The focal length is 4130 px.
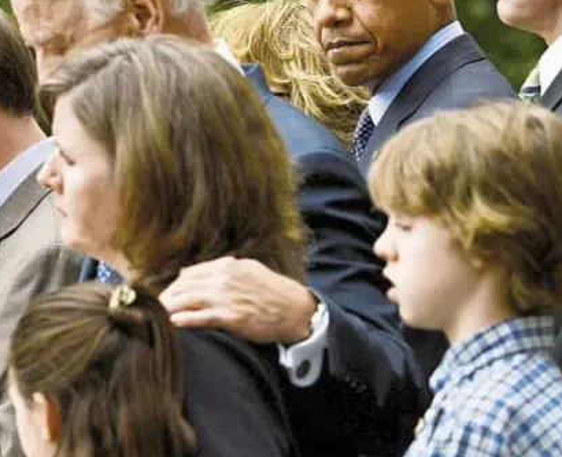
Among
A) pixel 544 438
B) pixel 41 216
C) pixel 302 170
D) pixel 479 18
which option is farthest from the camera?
pixel 479 18

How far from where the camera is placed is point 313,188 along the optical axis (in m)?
7.93

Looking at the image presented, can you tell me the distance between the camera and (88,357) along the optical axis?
22.4ft

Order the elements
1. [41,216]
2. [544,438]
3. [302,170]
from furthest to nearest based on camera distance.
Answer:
1. [41,216]
2. [302,170]
3. [544,438]

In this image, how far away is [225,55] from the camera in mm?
8303

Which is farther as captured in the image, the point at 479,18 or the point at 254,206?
the point at 479,18

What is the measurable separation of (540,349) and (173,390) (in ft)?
2.14

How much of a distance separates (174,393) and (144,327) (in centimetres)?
13

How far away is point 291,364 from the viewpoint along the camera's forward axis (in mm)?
7160

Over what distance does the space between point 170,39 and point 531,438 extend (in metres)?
1.34

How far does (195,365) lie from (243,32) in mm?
4339

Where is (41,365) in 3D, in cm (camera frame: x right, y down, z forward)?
(-40, 23, 686)

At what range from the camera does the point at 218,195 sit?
7111 mm

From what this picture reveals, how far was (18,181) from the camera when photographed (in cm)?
966

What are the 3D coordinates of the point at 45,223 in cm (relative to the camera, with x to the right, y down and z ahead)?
(-53, -1, 926)

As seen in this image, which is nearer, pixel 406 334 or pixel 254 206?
pixel 254 206

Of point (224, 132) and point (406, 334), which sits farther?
point (406, 334)

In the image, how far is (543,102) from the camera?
998 cm

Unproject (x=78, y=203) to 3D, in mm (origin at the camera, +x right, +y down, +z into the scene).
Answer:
(-355, -43, 7254)

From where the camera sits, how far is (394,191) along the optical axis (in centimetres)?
704

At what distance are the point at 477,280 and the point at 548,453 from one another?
477mm

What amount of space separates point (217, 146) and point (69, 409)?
606mm

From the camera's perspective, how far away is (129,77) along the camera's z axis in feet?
23.8
